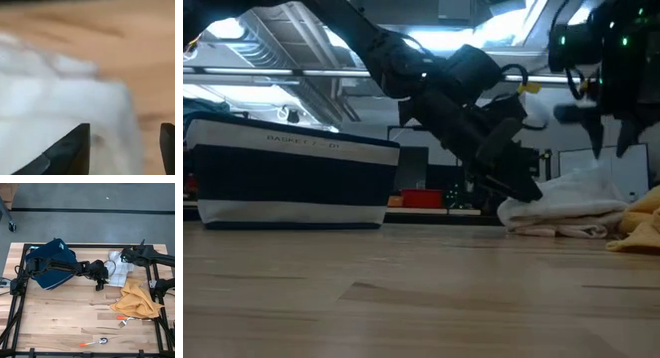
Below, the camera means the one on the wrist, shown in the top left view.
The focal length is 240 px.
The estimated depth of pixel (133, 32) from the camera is 0.264 m.
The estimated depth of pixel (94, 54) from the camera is 0.258 m.
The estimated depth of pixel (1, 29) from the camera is 0.266 m.
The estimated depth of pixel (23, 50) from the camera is 0.257 m.
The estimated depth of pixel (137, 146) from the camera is 0.226 m.
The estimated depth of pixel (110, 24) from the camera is 0.267 m.
